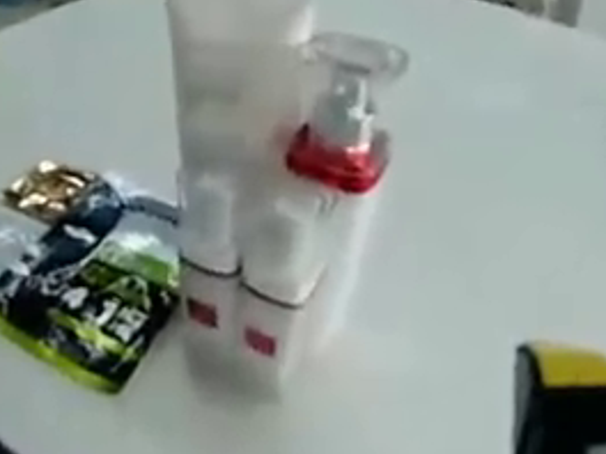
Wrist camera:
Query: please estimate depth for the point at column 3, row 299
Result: It's roughly 25.1 centimetres from the lens.
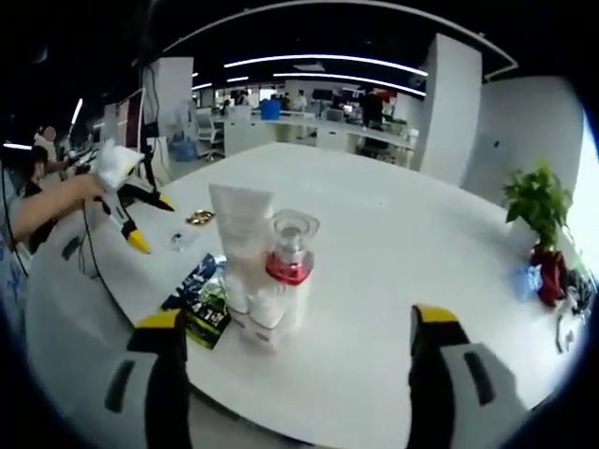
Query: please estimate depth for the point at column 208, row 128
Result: It's roughly 295.7 centimetres from the lens.
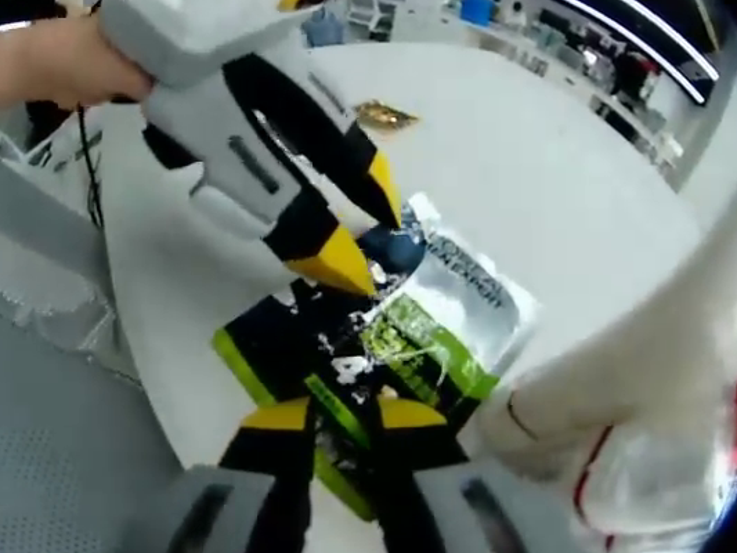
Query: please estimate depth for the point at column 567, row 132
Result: It's roughly 38.7 centimetres from the lens.
